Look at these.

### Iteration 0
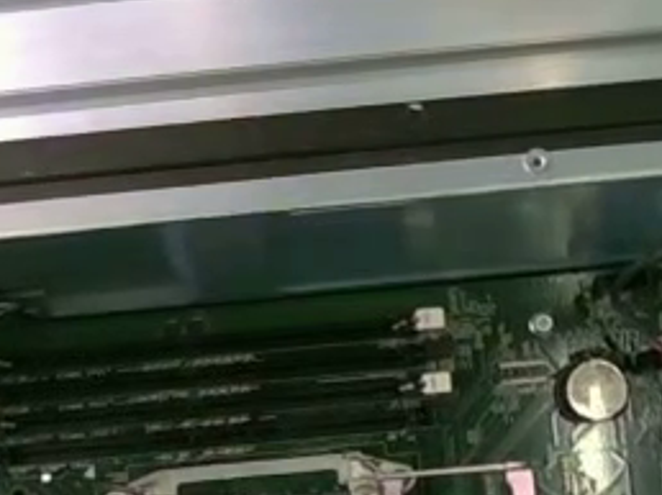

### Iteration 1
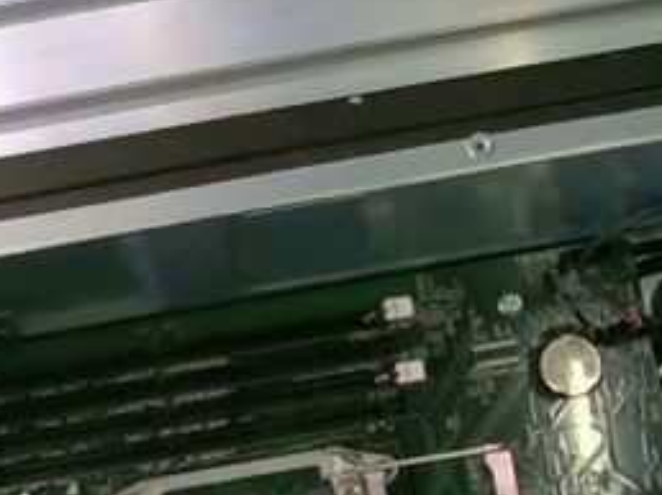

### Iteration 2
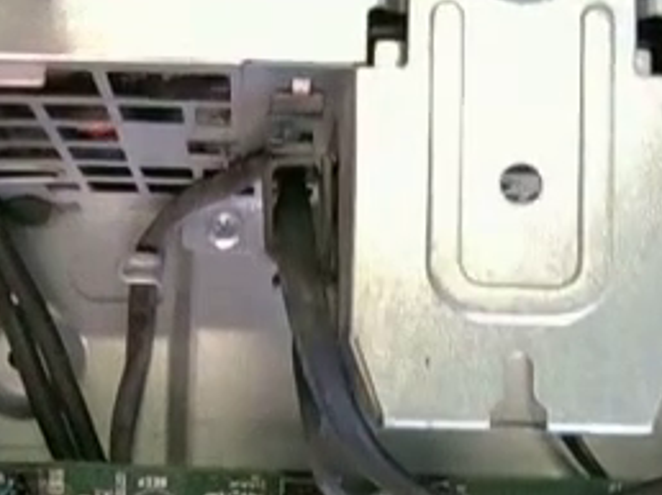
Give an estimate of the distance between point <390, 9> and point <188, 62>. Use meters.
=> About 0.031 metres
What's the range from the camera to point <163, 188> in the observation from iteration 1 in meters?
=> About 0.194 metres
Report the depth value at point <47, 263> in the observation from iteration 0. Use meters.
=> About 0.272 metres
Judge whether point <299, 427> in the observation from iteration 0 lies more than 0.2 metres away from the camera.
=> Yes
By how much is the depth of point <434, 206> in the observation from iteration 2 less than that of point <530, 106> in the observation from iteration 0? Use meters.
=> 0.050 metres
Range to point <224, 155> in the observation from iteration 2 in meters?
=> About 0.206 metres
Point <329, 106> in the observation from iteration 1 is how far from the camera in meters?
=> About 0.199 metres
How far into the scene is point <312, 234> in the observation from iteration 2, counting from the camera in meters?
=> About 0.167 metres
